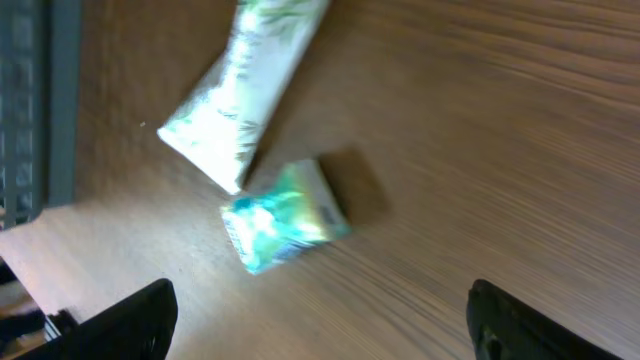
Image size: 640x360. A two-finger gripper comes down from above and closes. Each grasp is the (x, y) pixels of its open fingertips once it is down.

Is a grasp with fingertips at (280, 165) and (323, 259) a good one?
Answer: Yes

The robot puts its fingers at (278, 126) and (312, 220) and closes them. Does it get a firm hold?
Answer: No

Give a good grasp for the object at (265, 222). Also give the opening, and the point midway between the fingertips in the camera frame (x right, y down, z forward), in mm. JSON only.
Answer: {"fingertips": [[274, 170], [314, 262]], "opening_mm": 67, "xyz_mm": [-15, 25, 220]}

